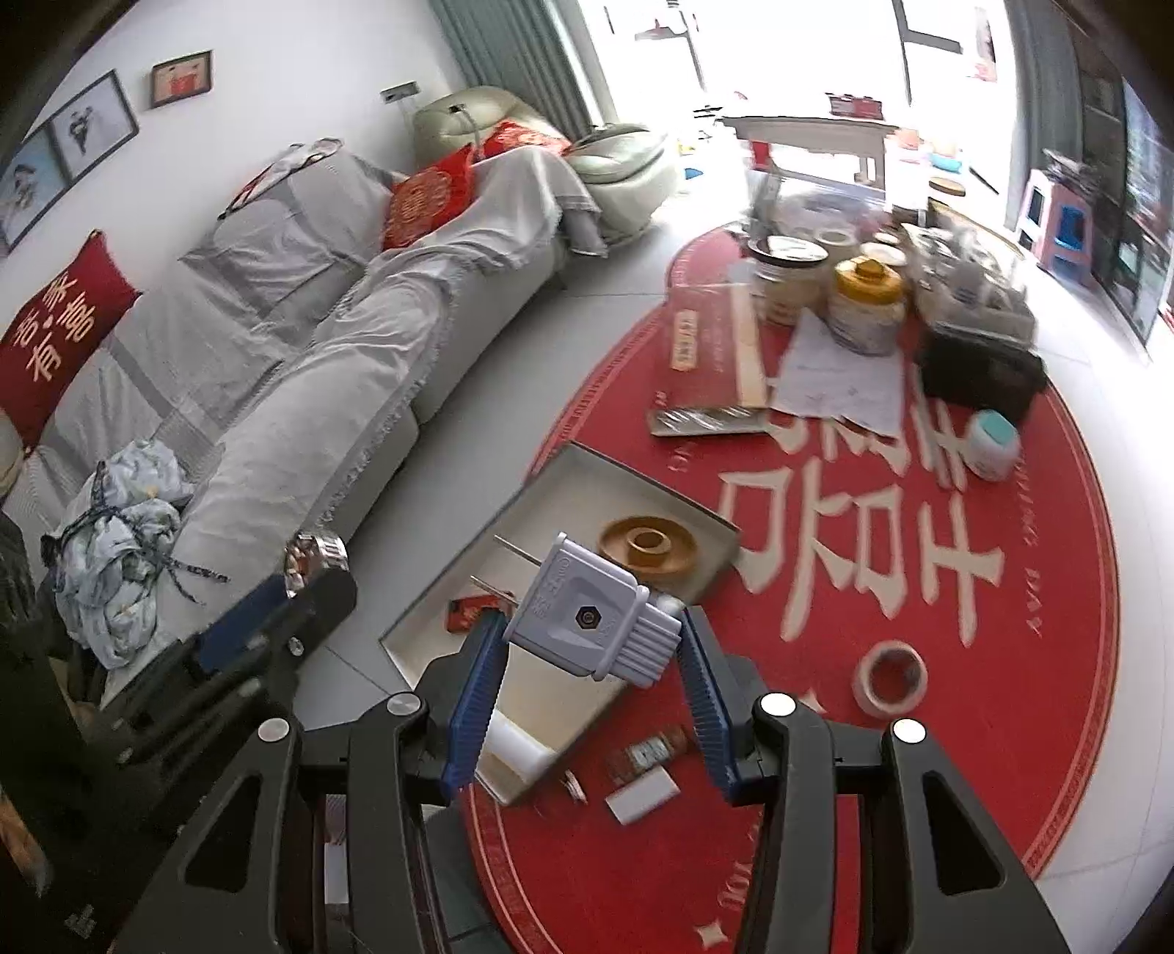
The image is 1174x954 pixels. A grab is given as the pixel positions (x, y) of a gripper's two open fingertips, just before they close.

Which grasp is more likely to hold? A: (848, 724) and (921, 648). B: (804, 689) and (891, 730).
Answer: A

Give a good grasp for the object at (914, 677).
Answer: [[862, 644], [908, 724]]

